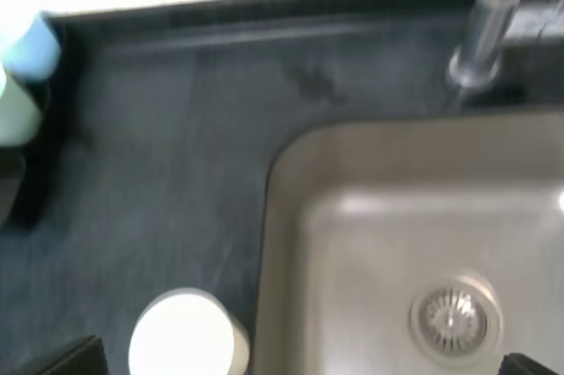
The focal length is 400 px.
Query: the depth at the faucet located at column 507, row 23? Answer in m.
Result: 0.361 m.
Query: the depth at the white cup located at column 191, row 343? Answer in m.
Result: 0.284 m.
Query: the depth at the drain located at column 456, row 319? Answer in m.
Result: 0.514 m.
